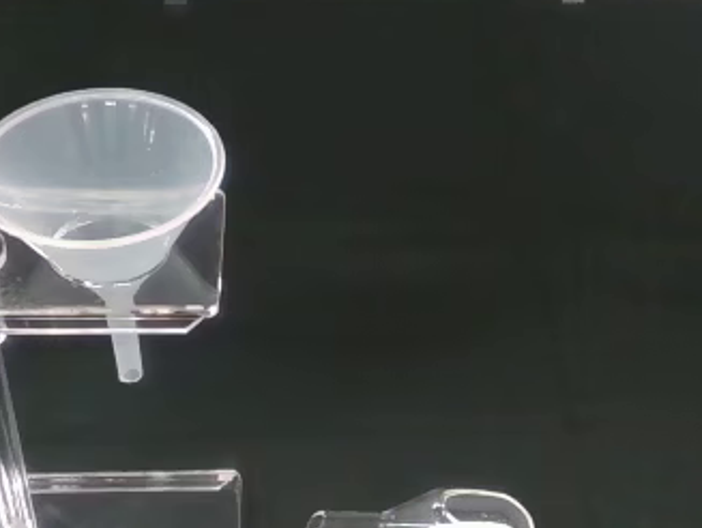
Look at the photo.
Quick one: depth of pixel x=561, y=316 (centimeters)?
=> Somewhere near 74.4 cm.
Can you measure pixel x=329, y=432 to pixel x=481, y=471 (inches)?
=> The distance is about 3.1 in.
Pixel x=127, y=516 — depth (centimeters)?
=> 62.3 cm.
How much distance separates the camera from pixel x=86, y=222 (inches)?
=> 19.6 in from the camera.
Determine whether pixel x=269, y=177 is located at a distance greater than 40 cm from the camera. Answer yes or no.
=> Yes
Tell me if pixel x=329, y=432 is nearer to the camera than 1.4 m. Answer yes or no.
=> Yes
